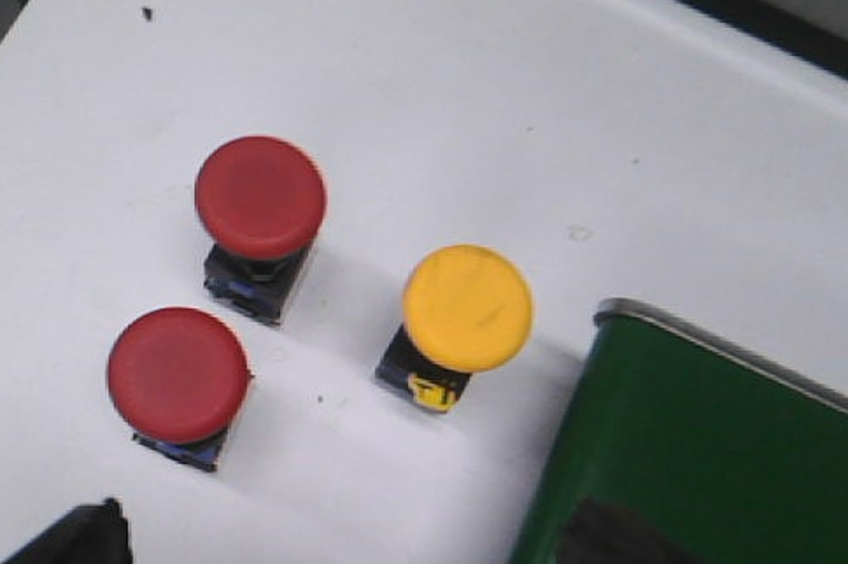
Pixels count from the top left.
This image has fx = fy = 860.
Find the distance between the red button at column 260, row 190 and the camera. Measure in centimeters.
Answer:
24.9 centimeters.
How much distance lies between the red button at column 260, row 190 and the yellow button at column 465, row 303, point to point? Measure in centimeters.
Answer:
6.8 centimeters.
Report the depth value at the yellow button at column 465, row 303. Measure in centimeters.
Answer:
24.7 centimeters.
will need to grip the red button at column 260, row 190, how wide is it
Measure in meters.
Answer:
0.037 meters.
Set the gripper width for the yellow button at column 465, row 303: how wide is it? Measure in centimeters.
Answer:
3.8 centimeters.
